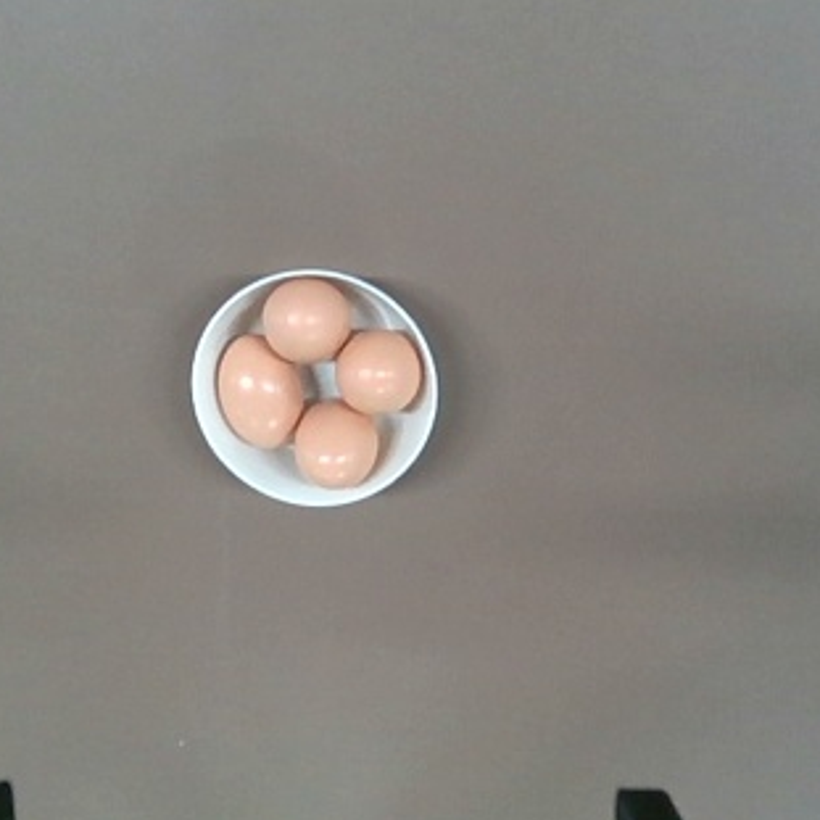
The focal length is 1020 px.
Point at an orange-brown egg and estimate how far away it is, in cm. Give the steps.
Position in the image: (336, 436)
Edge pixels: (337, 402), (337, 486)
Span in pixels = 486 − 402 = 84 px
Real span ≈ 4.1 cm
Distance = focal length × real span ÷ span in pixels = 1020 × 4.1 ÷ 84 = 49.8 cm
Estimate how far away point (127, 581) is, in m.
0.585
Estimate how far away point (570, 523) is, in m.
0.559
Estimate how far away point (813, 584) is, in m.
0.564
